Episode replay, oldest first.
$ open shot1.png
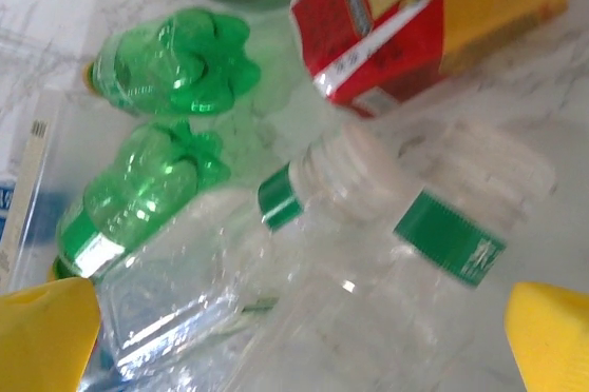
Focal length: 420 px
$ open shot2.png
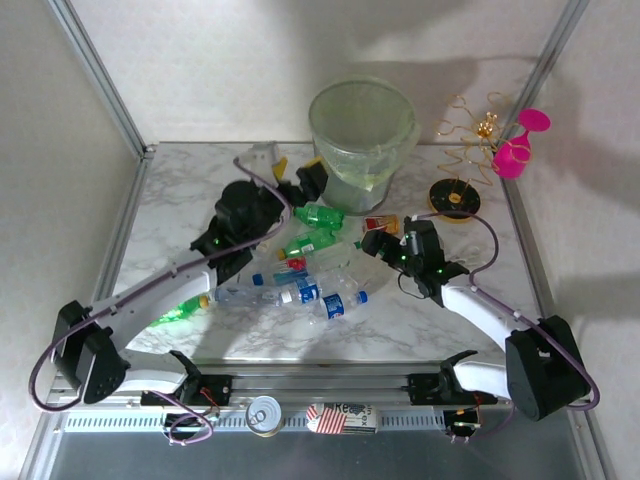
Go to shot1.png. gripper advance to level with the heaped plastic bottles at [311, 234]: 0.065 metres
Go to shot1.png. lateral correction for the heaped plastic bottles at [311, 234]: Right: 0.004 metres
